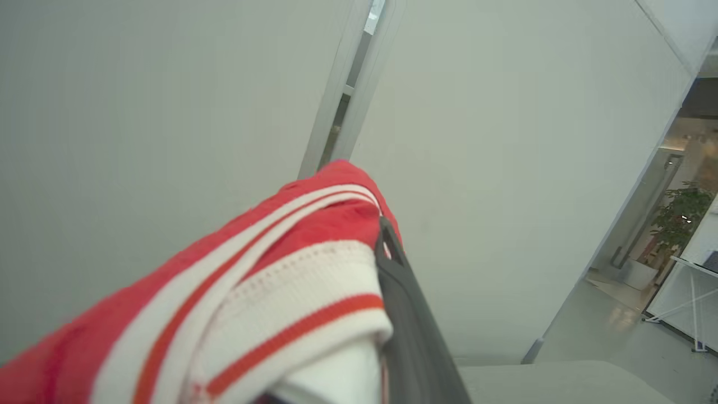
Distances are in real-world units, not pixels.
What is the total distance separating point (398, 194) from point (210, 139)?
0.386m

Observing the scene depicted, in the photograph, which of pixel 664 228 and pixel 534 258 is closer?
pixel 534 258

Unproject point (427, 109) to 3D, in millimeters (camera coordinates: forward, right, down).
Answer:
(547, 137, -230)

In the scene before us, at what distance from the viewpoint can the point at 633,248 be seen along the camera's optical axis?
110.48 inches

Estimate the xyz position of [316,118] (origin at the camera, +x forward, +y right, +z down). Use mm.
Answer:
(514, -82, -199)

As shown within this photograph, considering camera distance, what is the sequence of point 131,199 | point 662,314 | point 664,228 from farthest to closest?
1. point 664,228
2. point 662,314
3. point 131,199

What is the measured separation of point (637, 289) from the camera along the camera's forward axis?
2574 millimetres

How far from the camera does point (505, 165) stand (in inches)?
25.36

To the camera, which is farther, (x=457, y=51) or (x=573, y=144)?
(x=573, y=144)

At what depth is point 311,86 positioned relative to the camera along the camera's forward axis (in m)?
0.491

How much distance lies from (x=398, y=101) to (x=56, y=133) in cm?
58.2

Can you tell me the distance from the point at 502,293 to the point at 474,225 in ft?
0.874

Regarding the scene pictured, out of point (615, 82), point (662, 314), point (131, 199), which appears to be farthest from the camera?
point (662, 314)

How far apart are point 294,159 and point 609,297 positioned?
3.249m

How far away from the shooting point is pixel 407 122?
0.548 m

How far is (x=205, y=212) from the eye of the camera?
519 mm

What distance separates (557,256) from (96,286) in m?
1.142

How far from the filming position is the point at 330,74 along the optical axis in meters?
0.492

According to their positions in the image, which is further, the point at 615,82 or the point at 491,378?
the point at 615,82

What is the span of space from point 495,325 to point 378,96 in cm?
76.3

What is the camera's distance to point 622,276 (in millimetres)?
2693

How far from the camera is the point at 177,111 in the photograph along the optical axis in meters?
0.449

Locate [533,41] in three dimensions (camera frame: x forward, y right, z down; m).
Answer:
(0.541, 0.356, -0.372)
